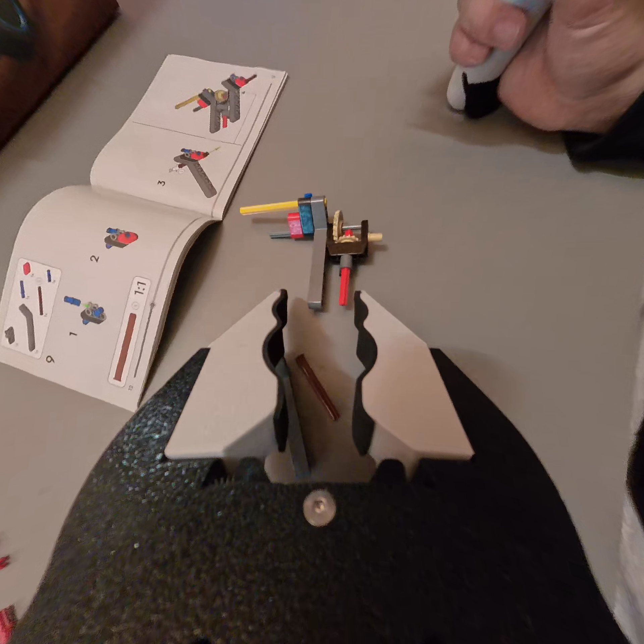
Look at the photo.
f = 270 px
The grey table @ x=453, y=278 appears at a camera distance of 7 inches.
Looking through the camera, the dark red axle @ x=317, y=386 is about 6 inches away.
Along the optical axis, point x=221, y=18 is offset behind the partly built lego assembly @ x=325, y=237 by 3 inches.
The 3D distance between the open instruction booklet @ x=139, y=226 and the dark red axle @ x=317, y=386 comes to 6 inches.
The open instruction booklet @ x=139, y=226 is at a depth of 6 inches.
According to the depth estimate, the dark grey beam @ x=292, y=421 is 6 inches from the camera.
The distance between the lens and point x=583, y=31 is 5 inches.
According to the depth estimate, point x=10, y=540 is 6 inches from the camera.
